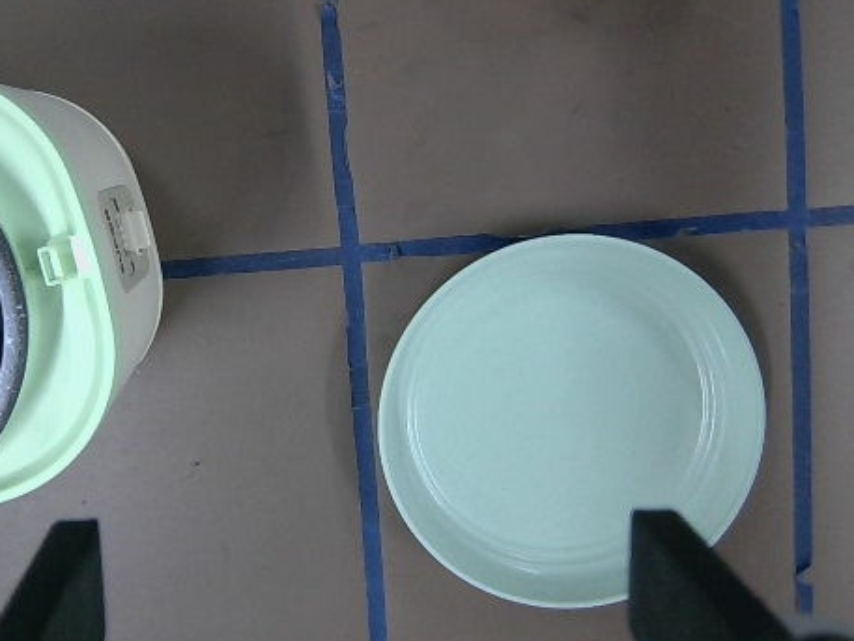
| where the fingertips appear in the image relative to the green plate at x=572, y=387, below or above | below |
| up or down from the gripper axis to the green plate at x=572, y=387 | down |
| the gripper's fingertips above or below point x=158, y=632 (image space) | above |
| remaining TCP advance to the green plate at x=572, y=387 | 0.301 m |
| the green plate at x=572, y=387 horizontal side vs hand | right |
